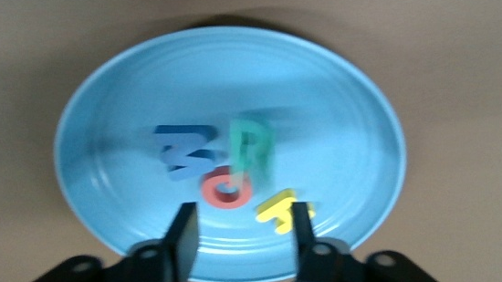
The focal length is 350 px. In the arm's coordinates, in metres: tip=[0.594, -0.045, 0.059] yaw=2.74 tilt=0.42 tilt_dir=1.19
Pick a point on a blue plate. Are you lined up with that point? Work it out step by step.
Blue plate: pixel (203, 78)
Where the gripper would land: (247, 142)
Offset right in the picture ≈ -0.021 m
Offset up in the picture ≈ 0.044 m
Picture right, in the arm's axes = (cos(yaw), sin(yaw)) = (cos(2.74), sin(2.74)) = (-0.920, 0.391)
Picture up, in the arm's axes = (-sin(yaw), cos(yaw)) = (-0.391, -0.920)
Move = offset right × picture right + offset up × picture up = -0.021 × (-0.920, 0.391) + 0.044 × (-0.391, -0.920) = (0.002, -0.049) m
New position = tip + move = (0.594, -0.045) + (0.002, -0.049) = (0.596, -0.094) m
Length of the move = √(0.002² + (-0.049)²) = 0.049 m
Lined up (within 0.02 m)? 0.049 ≥ 0.02, so no
